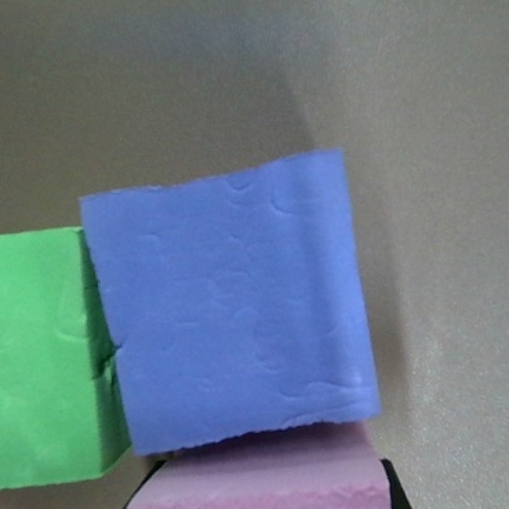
true width of the purple block at (231, 287): 5.7 cm
